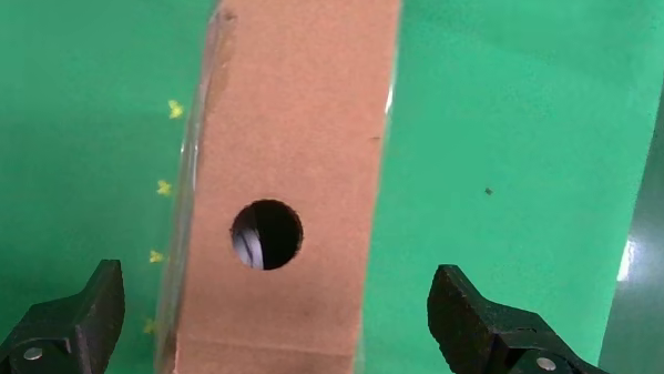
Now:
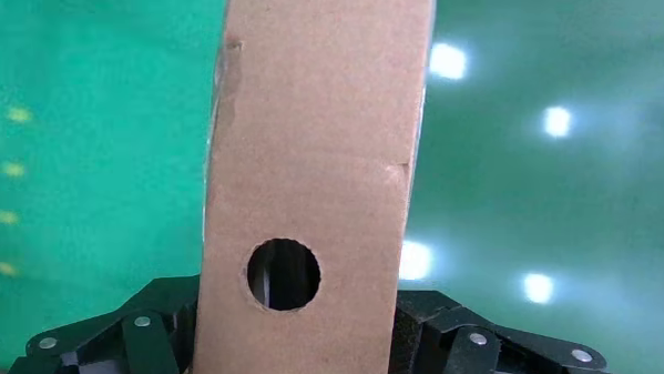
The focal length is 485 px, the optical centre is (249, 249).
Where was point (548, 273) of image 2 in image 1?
out of view
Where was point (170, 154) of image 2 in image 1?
[465, 176]
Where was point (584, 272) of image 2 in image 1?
out of view
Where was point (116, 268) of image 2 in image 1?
[396, 339]
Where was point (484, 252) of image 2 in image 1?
out of view
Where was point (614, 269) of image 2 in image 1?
out of view
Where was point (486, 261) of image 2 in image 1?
out of view
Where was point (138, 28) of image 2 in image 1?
[419, 1]
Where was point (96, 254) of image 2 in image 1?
[370, 321]
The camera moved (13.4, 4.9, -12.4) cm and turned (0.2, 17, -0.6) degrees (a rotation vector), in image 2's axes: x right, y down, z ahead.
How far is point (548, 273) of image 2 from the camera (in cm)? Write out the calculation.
Match in image 1: out of view, so can't triangulate
Estimated depth ≈ 72.6 cm
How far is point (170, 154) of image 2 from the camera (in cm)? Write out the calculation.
Match in image 1: (465, 176)
Lens distortion: small
With the camera's turn undone = (465, 176) rotated by (-0.2, -17, 0.6) degrees = (309, 185)
Disparity in x = 309 - 170 = 139 px
Pixels from centre = 309 - 249 = 60 px
Depth = (focal length * move right - pixels from centre * move ahead) / disparity = (485 * 13.4 - 60 * (-12.4)) / 139 = (6499 - (-744)) / 139 = 7243 / 139 = 52.1 cm
